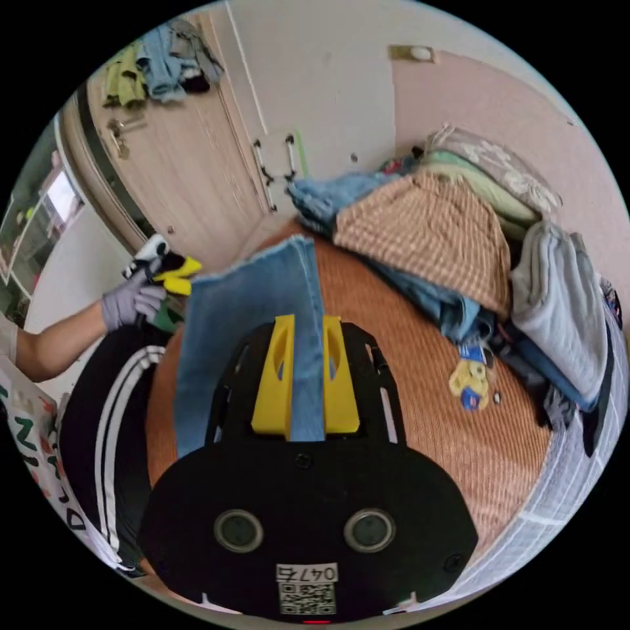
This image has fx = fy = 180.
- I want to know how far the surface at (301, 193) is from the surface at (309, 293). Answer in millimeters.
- 182 mm
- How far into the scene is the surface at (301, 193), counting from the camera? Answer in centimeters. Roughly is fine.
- 28 cm
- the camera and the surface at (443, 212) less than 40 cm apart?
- yes
